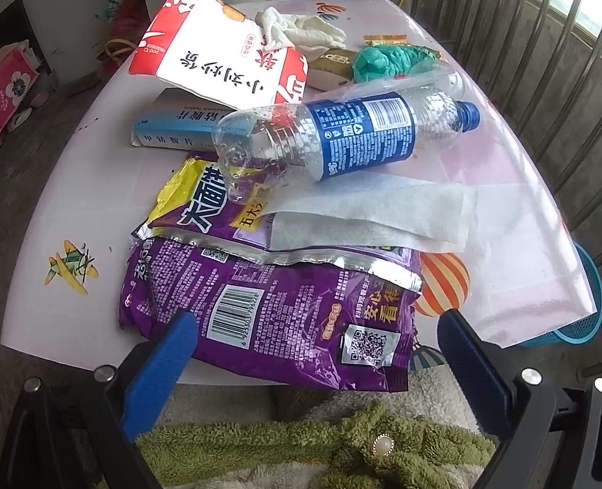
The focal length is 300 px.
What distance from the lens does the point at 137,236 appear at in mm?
198

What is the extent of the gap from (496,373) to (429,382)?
16.8 cm

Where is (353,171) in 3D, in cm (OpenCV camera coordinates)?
(4.0, -5.5, 21.8)

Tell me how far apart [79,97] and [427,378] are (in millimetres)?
2099

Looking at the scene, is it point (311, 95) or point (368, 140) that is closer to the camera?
point (368, 140)

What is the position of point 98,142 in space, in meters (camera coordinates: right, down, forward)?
(-0.247, -0.120, 0.282)

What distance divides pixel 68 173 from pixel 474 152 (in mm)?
449

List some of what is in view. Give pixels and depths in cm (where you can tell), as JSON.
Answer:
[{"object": "table", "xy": [49, 216]}, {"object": "clear plastic bottle", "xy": [343, 134]}, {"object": "crumpled white cloth", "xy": [300, 28], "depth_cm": 29.0}, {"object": "white paper sheet", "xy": [372, 216], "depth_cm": 18.0}, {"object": "purple snack bag", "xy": [275, 318], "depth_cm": 15.5}, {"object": "small orange wrapper", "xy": [384, 38], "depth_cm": 36.2}]

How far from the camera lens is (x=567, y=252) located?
0.19 meters

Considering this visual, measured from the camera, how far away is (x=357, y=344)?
16.1 centimetres

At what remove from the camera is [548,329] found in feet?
0.54

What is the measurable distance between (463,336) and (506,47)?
1.33 meters

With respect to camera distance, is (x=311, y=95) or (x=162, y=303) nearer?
(x=162, y=303)

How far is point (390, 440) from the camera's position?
169mm

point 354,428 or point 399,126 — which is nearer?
point 354,428

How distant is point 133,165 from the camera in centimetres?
25.8

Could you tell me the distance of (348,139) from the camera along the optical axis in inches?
7.46

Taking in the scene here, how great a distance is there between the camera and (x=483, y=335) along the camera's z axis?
17.1 cm
